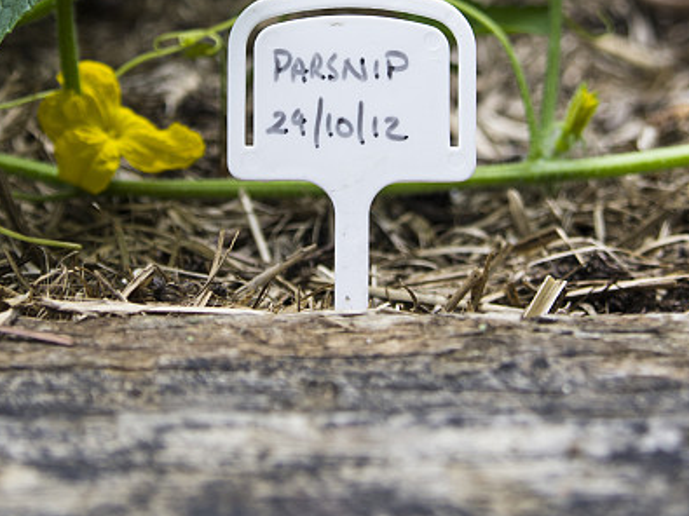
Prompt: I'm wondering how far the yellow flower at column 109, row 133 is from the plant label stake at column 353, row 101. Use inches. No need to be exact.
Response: 3 inches

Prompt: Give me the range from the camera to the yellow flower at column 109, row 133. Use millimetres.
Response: 431 millimetres

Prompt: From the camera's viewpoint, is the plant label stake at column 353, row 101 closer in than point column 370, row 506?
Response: no

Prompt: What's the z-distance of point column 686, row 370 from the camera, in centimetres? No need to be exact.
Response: 35 centimetres

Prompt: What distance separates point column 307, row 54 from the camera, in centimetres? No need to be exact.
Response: 39 centimetres

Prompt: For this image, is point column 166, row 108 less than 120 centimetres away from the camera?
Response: yes

